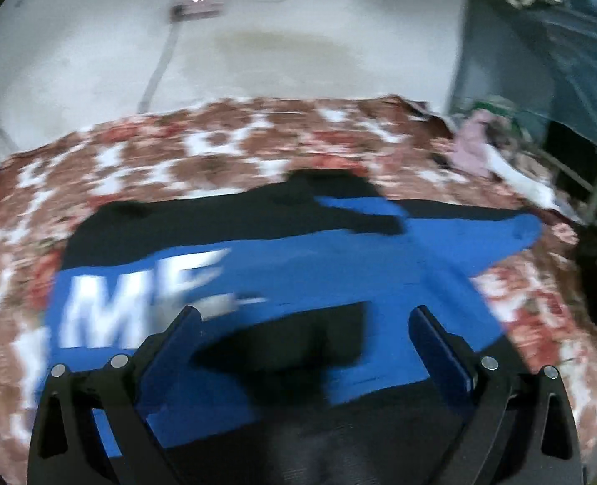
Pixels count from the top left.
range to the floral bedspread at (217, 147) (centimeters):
62.1
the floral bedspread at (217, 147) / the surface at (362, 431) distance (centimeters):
66.8
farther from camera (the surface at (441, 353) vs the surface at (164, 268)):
surface at (164, 268)
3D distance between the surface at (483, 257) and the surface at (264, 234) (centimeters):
37.8
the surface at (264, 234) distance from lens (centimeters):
30.2
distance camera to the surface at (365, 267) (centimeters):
27.9
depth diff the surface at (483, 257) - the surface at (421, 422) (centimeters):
20.6
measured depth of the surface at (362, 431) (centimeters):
16.4
